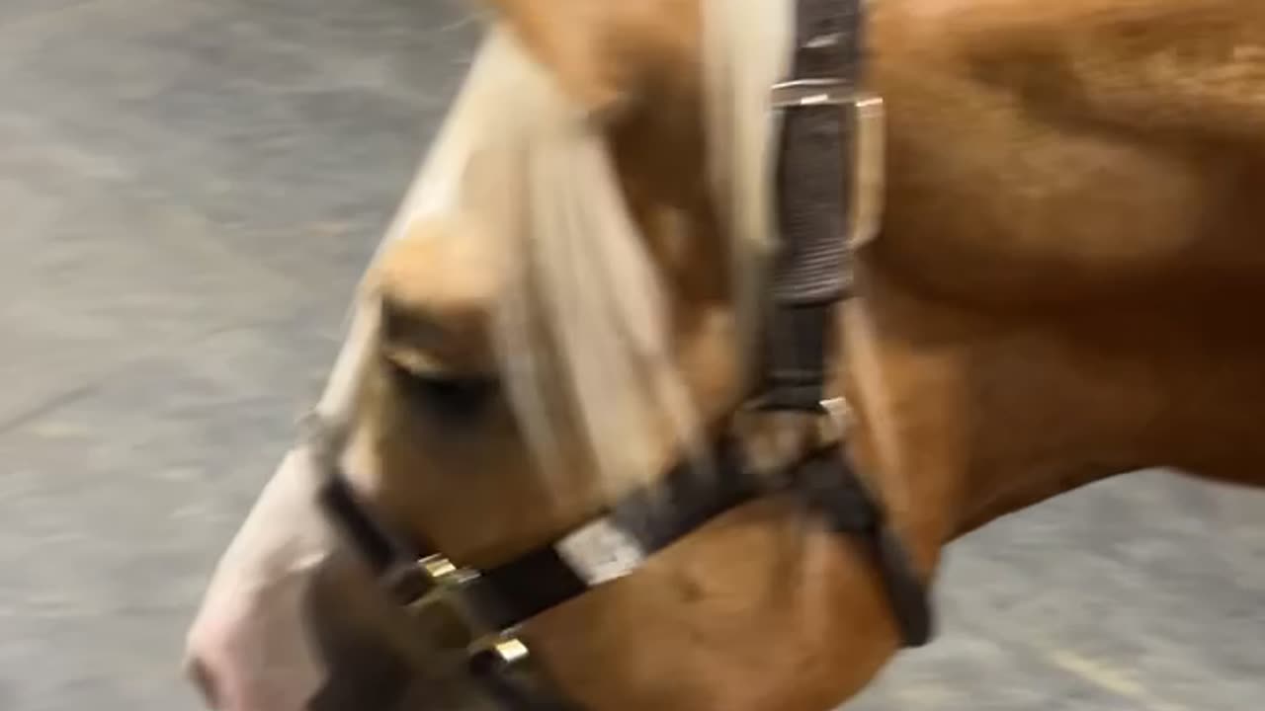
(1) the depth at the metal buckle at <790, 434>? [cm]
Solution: 132.1 cm
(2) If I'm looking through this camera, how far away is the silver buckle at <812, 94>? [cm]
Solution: 117.6 cm
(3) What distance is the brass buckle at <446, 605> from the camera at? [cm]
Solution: 140.9 cm
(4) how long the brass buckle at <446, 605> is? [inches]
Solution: 2.0 in
